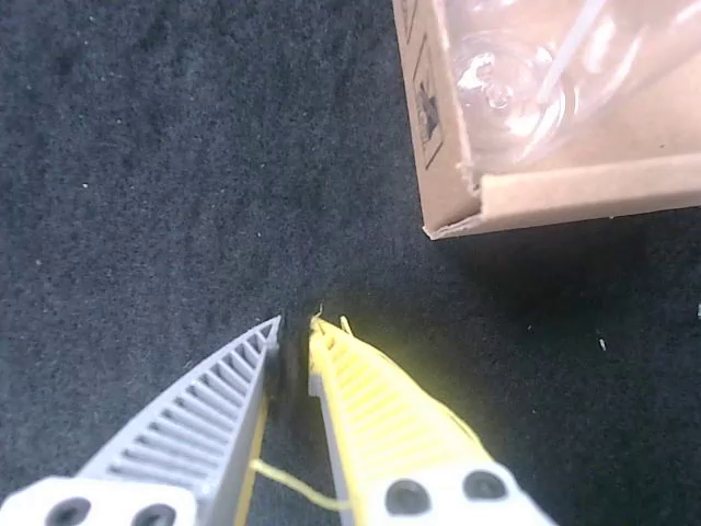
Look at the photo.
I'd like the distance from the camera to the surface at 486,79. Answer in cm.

The surface at 486,79 sits about 14.2 cm away.

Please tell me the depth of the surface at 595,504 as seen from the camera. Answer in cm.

13.3 cm from the camera.

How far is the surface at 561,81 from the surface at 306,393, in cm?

Somewhere around 11.3 cm.

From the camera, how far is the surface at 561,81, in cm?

That's 14.3 cm.

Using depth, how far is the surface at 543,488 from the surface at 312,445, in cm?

Best guess: 6.2 cm.

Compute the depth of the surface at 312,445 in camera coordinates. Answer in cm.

Around 13.4 cm.

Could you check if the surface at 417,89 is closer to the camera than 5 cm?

nope

